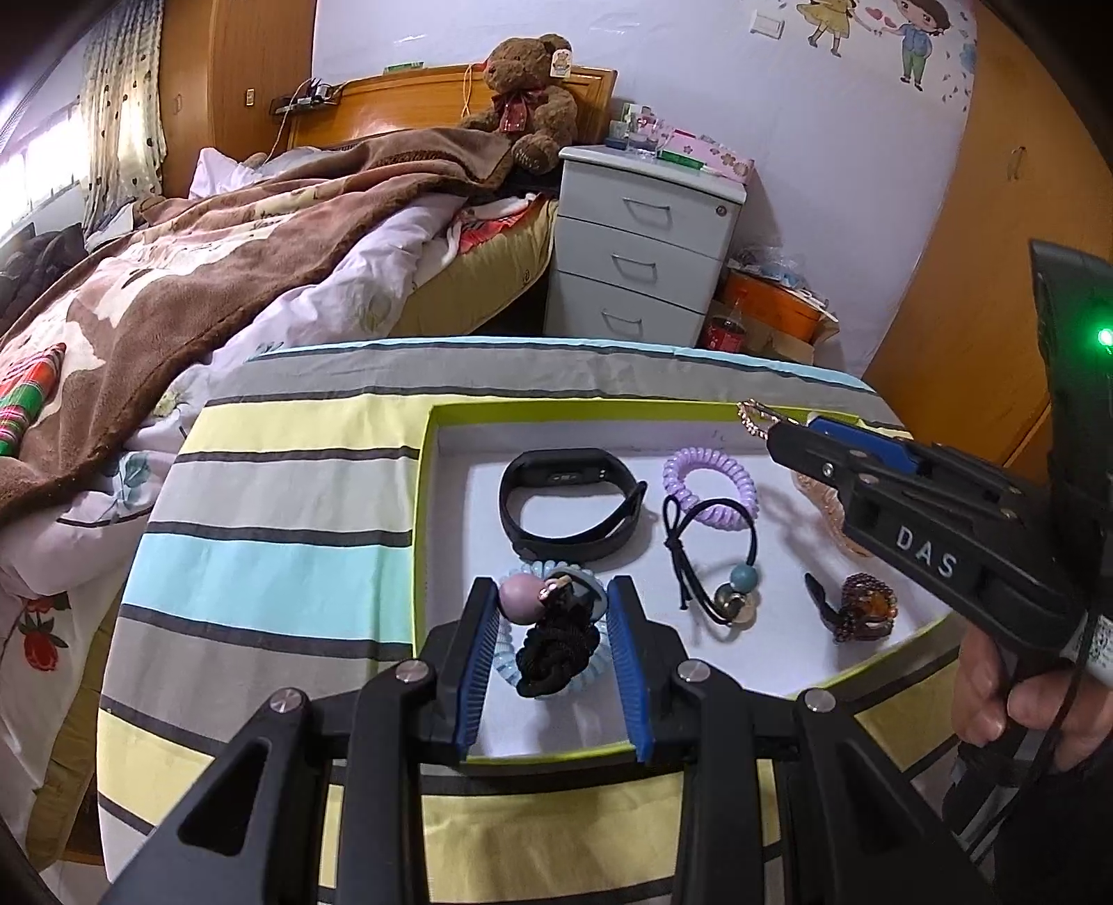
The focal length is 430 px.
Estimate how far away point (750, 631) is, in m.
0.164
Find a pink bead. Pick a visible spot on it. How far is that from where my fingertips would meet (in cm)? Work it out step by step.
Where the fingertips would meet: pixel (549, 590), depth ≈ 13.1 cm
Pink bead: pixel (519, 592), depth ≈ 11.3 cm
Ahead = object depth - fingertip depth = 11.3 - 13.1 = -1.8 cm
Right of the fingertips ≈ -0.8 cm
Down from the fingertips ≈ -0.4 cm
Straight-line distance = sqrt(ahead^2 + right^2 + down^2) = sqrt((-1.8)^2 + (-0.8)^2 + (-0.4)^2) = 2.0 cm
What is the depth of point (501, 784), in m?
0.119
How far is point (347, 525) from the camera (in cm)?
17.8
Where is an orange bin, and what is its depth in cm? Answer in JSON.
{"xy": [766, 303], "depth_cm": 96.7}
